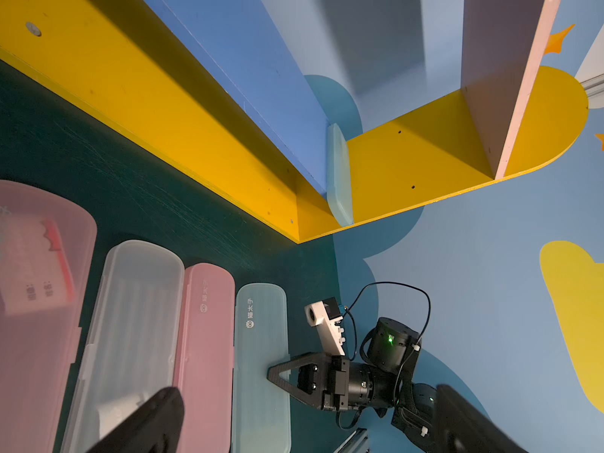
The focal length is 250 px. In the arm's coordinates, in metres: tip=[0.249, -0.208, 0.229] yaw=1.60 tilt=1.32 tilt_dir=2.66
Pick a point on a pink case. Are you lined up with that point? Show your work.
Pink case: at (204, 361)
Spot straight below the gripper: (52, 400)
Offset right in the picture ≈ 0.125 m
Offset up in the picture ≈ 0.040 m
Picture right, in the arm's axes = (cos(yaw), sin(yaw)) = (cos(1.60), sin(1.60)) = (-0.029, 1.000)
Picture up, in the arm's axes = (-sin(yaw), cos(yaw)) = (-1.000, -0.029)
Move = offset right × picture right + offset up × picture up = 0.125 × (-0.029, 1.000) + 0.040 × (-1.000, -0.029) = (-0.044, 0.124) m
New position = tip + move = (0.249, -0.208) + (-0.044, 0.124) = (0.205, -0.084) m
Length of the move = √((-0.044)² + 0.124²) = 0.132 m
Lined up (within 0.02 m)? 0.132 ≥ 0.02, so no
